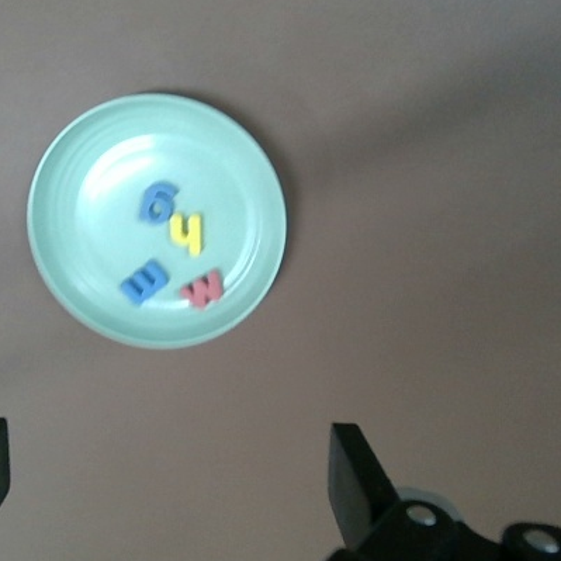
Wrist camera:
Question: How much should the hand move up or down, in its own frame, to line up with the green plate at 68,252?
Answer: 3 cm up

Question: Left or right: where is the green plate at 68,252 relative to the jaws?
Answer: left

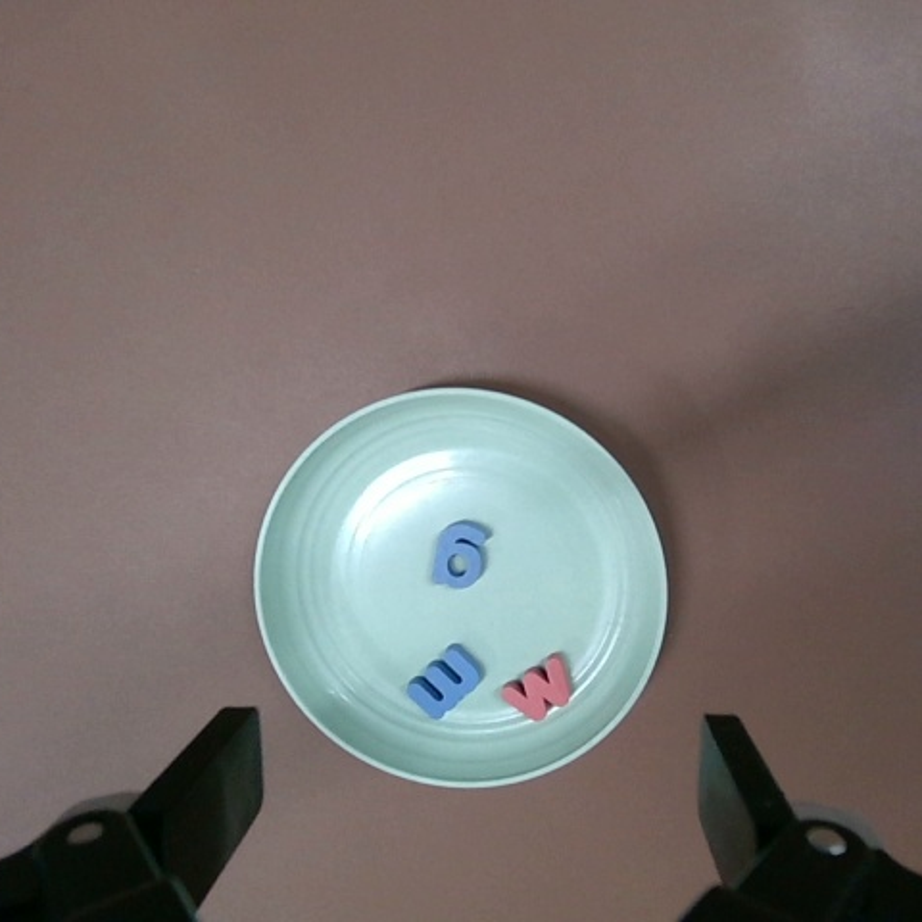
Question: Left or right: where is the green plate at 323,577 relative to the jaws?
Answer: left

